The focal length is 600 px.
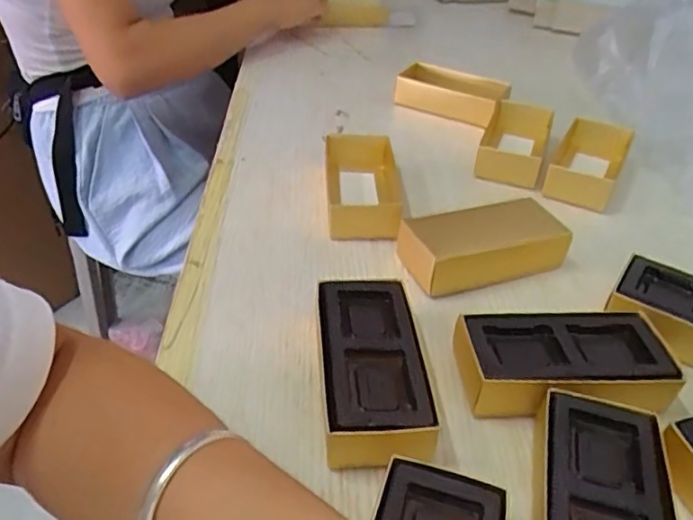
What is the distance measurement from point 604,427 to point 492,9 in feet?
2.73

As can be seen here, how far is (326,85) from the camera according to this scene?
28.37 inches

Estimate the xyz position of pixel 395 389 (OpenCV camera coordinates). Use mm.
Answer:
(26, 68, 313)

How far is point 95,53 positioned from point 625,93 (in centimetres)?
59.1

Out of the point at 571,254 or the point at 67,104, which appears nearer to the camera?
the point at 571,254

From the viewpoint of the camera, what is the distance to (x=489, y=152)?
0.53m

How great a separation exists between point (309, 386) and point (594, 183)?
0.31 metres

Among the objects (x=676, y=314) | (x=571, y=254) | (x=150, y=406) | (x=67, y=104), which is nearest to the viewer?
(x=150, y=406)

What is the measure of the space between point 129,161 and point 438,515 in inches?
28.97

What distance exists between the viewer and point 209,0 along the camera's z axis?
112.1 centimetres

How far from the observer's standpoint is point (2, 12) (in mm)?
809

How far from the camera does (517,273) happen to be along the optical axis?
17.13 inches

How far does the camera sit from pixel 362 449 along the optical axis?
0.29m

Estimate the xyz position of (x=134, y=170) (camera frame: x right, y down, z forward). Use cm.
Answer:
(-30.5, -12.9, 85.9)

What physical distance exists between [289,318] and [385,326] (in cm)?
7.8

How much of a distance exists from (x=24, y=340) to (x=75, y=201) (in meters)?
0.66

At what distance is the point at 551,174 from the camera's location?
0.52 m

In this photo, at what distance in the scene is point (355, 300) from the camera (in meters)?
0.36

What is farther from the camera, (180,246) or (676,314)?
(180,246)

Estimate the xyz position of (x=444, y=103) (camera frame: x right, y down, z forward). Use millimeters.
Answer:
(106, -169, 647)

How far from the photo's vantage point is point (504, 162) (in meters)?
0.53

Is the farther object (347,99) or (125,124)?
(125,124)

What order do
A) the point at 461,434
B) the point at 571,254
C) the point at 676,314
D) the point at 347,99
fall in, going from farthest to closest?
the point at 347,99 > the point at 571,254 > the point at 676,314 > the point at 461,434
